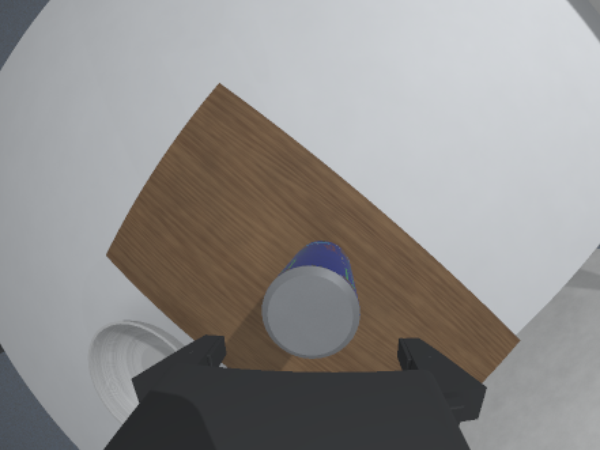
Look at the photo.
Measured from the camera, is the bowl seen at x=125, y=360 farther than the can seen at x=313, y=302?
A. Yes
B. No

A

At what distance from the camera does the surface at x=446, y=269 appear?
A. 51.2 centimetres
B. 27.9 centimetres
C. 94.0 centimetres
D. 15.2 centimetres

B

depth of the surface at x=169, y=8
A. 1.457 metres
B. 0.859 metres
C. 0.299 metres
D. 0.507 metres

C

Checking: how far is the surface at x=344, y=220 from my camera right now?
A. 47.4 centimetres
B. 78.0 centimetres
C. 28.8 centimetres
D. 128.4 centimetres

C

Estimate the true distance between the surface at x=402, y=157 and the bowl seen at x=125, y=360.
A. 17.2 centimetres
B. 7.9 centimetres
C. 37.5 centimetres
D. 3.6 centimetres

C

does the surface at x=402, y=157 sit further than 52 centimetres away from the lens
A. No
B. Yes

A

